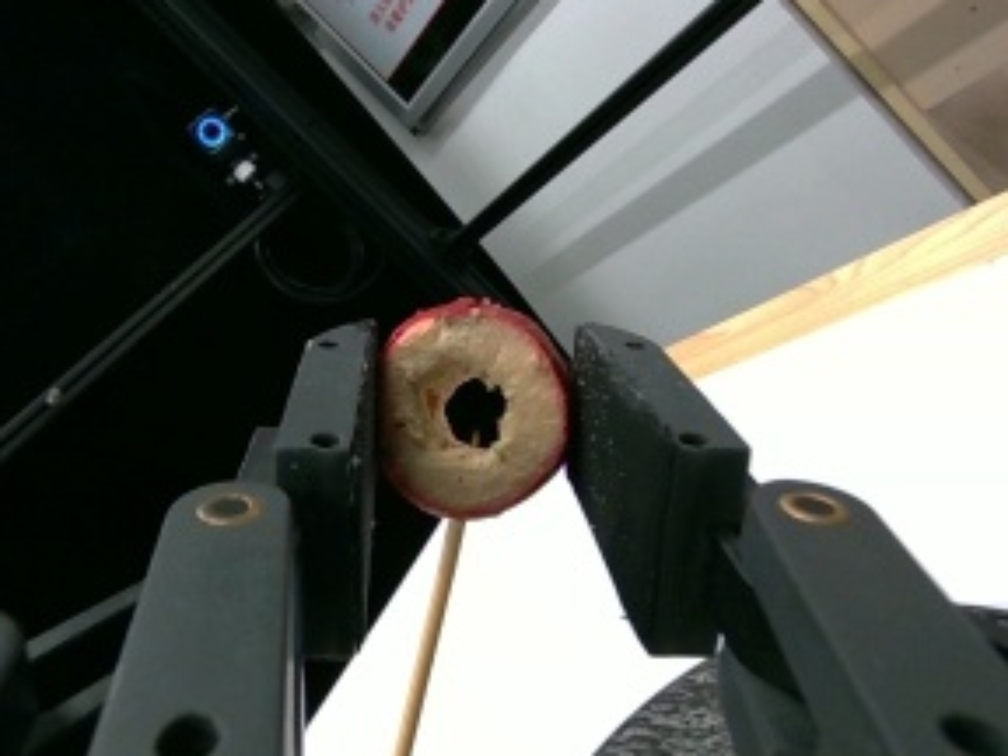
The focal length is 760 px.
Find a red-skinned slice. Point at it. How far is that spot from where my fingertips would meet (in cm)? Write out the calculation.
Where the fingertips would meet: at (474, 390), depth ≈ 11.2 cm
Red-skinned slice: at (470, 358), depth ≈ 10.7 cm
Ahead = object depth - fingertip depth = 10.7 - 11.2 = -0.5 cm
Right of the fingertips ≈ -0.1 cm
Down from the fingertips ≈ -0.5 cm
Total distance = √(ahead² + right² + down²) = √((-0.5)² + (-0.1)² + (-0.5)²) = 0.7 cm
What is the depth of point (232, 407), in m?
1.399
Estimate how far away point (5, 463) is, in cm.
112.1
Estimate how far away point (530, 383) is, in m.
0.106
